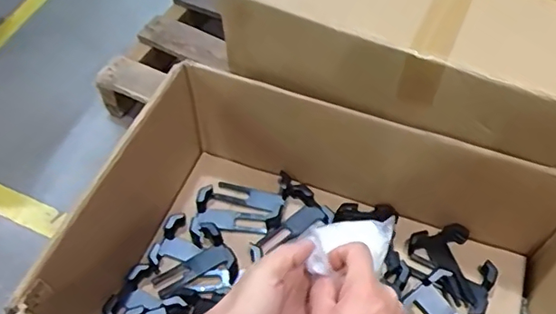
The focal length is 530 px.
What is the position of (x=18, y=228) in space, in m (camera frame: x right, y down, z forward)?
(-0.482, 0.132, 0.992)

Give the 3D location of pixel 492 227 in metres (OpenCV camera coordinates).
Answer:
(0.326, 0.107, 0.800)

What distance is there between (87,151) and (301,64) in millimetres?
599

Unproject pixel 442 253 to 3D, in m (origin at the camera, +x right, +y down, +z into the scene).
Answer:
(0.250, 0.147, 0.801)

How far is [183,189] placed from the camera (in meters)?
0.864

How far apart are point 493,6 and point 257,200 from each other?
444 mm

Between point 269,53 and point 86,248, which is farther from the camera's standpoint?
point 269,53

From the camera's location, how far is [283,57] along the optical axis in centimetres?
73.4

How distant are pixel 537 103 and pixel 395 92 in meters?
0.157

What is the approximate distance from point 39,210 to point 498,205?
2.683ft

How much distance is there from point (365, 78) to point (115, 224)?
35.7 centimetres

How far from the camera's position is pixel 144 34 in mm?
1120

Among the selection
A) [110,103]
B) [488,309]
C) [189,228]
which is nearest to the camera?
[488,309]

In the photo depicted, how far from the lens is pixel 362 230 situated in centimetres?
52.4

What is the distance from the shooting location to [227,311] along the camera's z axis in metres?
0.425

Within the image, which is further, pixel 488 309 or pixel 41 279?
pixel 488 309

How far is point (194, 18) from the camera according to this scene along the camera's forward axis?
1270 millimetres

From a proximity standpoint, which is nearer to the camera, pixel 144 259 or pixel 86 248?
pixel 86 248

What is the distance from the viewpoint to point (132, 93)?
1.101 meters

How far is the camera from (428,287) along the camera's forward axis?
2.445 ft

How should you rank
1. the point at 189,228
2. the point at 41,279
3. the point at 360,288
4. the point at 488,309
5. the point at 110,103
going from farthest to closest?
1. the point at 110,103
2. the point at 189,228
3. the point at 488,309
4. the point at 41,279
5. the point at 360,288

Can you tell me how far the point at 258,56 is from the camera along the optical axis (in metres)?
0.744

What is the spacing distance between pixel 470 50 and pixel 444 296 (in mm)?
347
